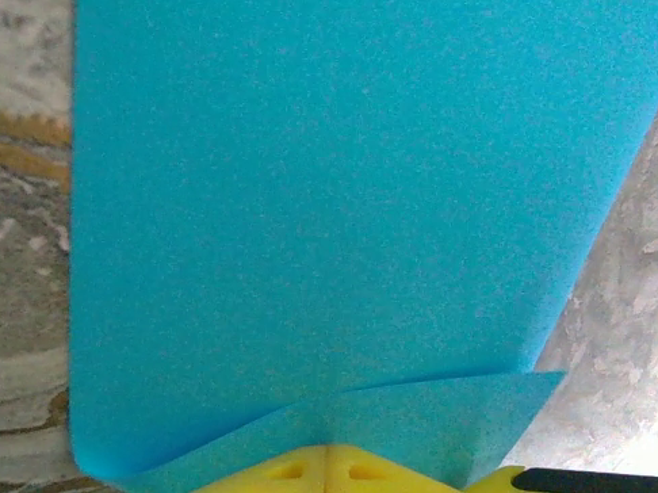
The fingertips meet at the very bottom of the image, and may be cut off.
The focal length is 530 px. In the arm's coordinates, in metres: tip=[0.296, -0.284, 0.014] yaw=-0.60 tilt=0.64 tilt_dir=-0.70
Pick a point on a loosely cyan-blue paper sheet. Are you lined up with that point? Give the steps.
Loosely cyan-blue paper sheet: at (351, 161)
Where the gripper would land if it went straight down: (316, 471)
Gap right in the image ≈ 0.005 m
Gap up in the image ≈ 0.056 m
Image right, in the arm's axes = (cos(yaw), sin(yaw)) = (cos(-0.60), sin(-0.60)) = (0.825, -0.565)
Image up, in the arm's axes = (-sin(yaw), cos(yaw)) = (0.565, 0.825)
Move = gap right × image right + gap up × image up = 0.005 × (0.825, -0.565) + 0.056 × (0.565, 0.825) = (0.036, 0.043) m
Goal = tip + move = (0.296, -0.284) + (0.036, 0.043) = (0.332, -0.241) m
Distance to move = √(0.036² + 0.043²) = 0.056 m
Lined up (within 0.02 m)? 0.056 ≥ 0.02, so no
